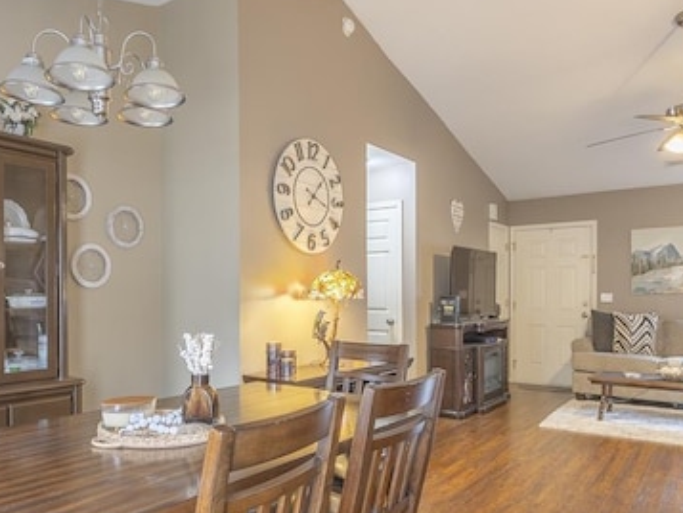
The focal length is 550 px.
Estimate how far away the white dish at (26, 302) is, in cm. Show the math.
Opposite edges: (6, 301), (47, 300)
Actual size: about 20.4 cm
Apparent size = sqrt((47 - 6)^2 + (301 - 300)^2) = 41 px
Depth = focal length * actual size / apparent size = 550 * 20.4 / 41 = 273.7 cm
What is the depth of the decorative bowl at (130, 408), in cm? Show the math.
Opposite edges: (100, 414), (155, 407)
Actual size: about 17.9 cm
Apparent size = sqrt((155 - 100)^2 + (414 - 407)^2) = 55 px
Depth = focal length * actual size / apparent size = 550 * 17.9 / 55 = 179.0 cm
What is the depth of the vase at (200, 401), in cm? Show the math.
Opposite edges: (200, 374), (200, 423)
Actual size: about 15.6 cm
Apparent size = 423 - 374 = 49 px
Depth = focal length * actual size / apparent size = 550 * 15.6 / 49 = 175.1 cm
